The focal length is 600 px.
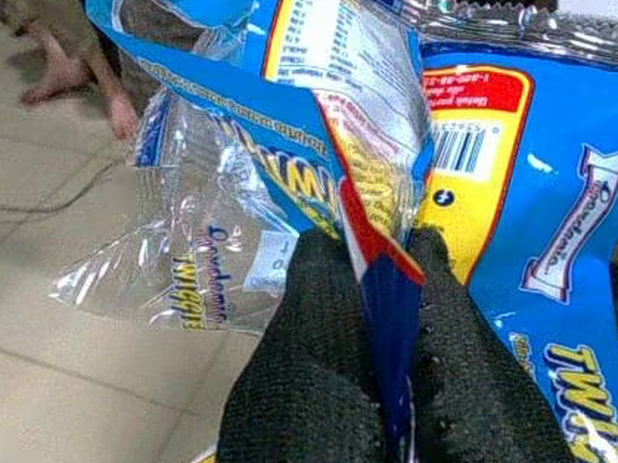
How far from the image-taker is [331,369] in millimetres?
65

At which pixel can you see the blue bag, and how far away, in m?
(502, 185), 0.117 m

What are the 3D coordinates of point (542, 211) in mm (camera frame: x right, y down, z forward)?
(46, -4, 118)

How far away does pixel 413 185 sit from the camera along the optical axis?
0.358ft

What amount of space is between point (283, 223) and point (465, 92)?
0.049m

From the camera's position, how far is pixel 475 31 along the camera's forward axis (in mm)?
133

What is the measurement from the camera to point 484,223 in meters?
0.117

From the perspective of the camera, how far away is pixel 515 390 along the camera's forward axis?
0.064 metres

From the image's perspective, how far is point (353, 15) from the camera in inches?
4.53

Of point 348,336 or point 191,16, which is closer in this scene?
point 348,336

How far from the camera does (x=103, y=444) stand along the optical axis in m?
0.920

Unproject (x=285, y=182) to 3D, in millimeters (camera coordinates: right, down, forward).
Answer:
(-4, -9, 107)

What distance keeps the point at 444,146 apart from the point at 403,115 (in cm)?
1.4

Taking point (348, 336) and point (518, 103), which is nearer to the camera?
point (348, 336)

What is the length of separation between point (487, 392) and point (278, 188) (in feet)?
0.190

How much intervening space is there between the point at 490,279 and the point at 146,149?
75 millimetres

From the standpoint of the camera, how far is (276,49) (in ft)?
0.360
